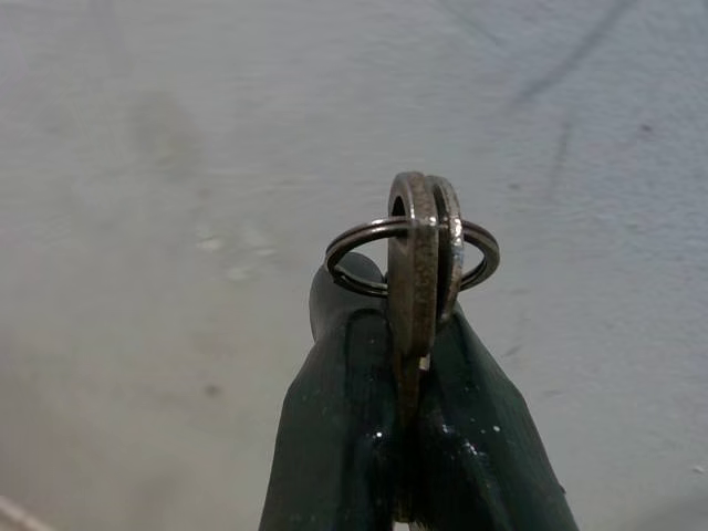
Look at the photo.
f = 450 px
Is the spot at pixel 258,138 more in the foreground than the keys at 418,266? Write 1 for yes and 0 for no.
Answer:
0
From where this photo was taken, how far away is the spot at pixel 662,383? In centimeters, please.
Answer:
21.6 centimeters or so.
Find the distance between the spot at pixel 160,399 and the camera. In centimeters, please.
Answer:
Approximately 42.9 centimeters.
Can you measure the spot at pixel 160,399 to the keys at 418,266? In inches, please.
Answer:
Just about 17.1 inches.
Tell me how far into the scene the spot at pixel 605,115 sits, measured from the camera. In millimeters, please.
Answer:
About 177 millimeters.
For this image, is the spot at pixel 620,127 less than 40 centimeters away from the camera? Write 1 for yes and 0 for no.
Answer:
1
